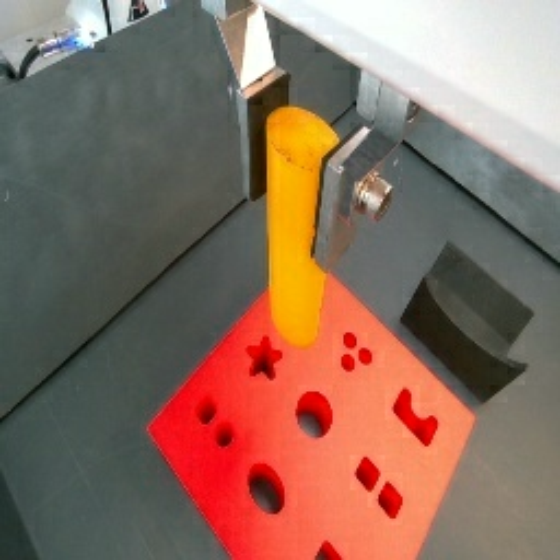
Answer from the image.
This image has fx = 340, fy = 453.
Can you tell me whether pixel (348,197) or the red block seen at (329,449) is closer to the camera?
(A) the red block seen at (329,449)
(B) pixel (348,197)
B
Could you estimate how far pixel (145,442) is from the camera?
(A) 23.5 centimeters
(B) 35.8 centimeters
B
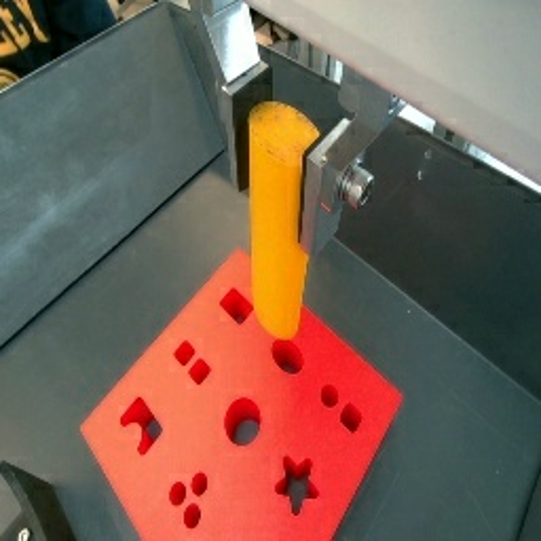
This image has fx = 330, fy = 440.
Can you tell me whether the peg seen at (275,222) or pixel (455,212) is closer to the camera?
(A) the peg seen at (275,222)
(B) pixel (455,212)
A
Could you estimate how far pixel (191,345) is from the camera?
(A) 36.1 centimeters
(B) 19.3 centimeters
A
